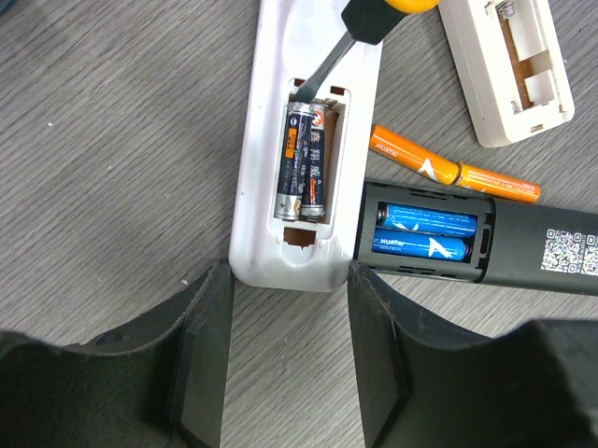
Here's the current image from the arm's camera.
Would the horizontal pixel coordinate of the centre be larger than that of the blue battery at (393, 215)?
a) yes b) no

b

If x were measured leftward from the right edge, which of the blue battery at (393, 215) and the image centre would have the higher x, the centre or the object?
a) the centre b) the object

a

